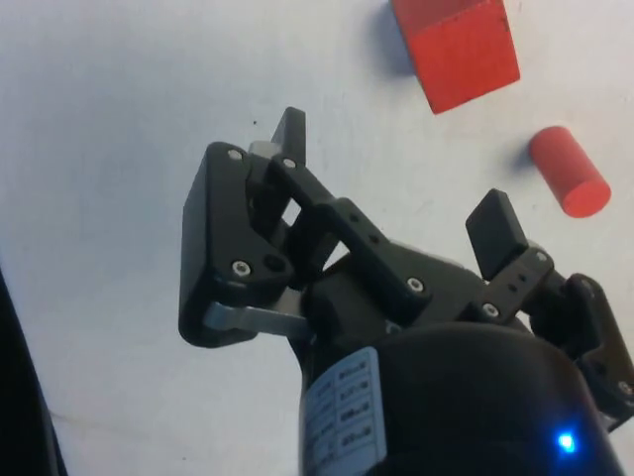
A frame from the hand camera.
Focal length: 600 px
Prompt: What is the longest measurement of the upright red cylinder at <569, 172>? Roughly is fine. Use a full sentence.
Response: The estimated length of the upright red cylinder at <569, 172> is 3 inches.

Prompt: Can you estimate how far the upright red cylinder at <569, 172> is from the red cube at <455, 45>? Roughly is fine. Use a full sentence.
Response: A string stretched from the red cube at <455, 45> to the upright red cylinder at <569, 172> would measure 5 inches.

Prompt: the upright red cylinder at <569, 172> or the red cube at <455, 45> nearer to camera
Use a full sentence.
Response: Of the upright red cylinder at <569, 172> and the red cube at <455, 45>, nearest the camera position is the red cube.

